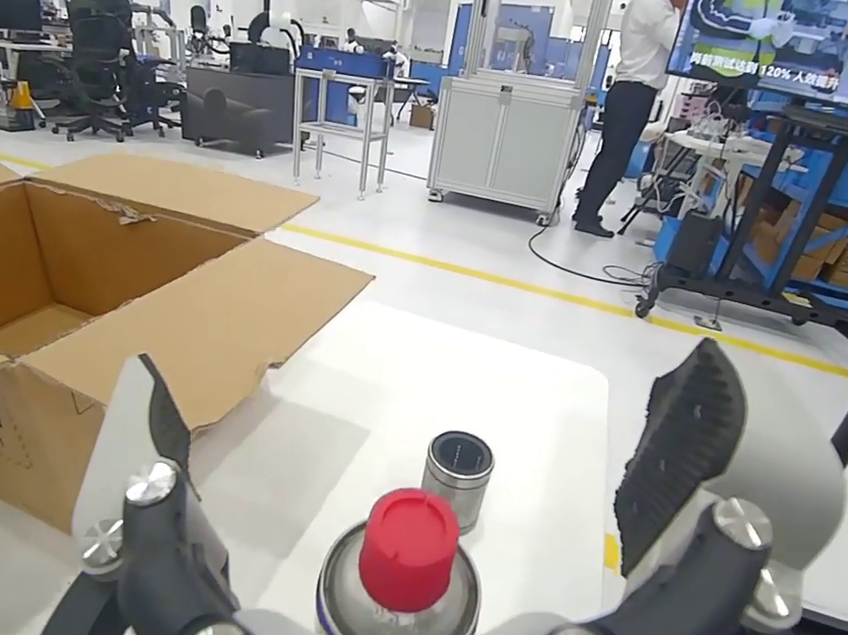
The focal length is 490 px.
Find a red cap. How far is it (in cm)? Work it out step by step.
Position in the image: (410, 537)
Opposite edges: (393, 611), (423, 490)
Span in pixels = √((423 − 393)² + (611 − 490)²) = 125 px
Physical span ≈ 4.1 cm
Distance = focal length × physical span ÷ span in pixels = 490 × 4.1 ÷ 125 = 16.1 cm
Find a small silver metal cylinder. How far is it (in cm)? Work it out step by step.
Position in the image: (460, 462)
Opposite edges: (423, 471), (485, 489)
Span in pixels = √((485 − 423)² + (489 − 471)²) = 65 px
Physical span ≈ 4.8 cm
Distance = focal length × physical span ÷ span in pixels = 490 × 4.8 ÷ 65 = 36.2 cm
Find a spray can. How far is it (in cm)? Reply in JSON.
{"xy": [397, 581], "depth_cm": 16.1}
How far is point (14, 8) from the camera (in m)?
3.859
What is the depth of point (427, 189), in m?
3.860
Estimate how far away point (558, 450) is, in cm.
48.6
